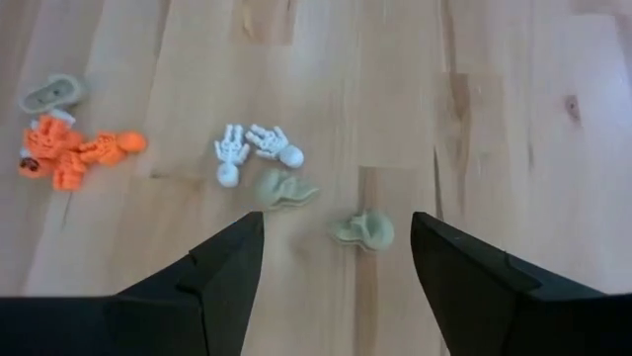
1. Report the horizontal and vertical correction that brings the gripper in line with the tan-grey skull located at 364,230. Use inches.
Right by 0.7 inches, then down by 1.3 inches
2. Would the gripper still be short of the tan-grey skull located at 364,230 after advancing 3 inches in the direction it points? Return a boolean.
False
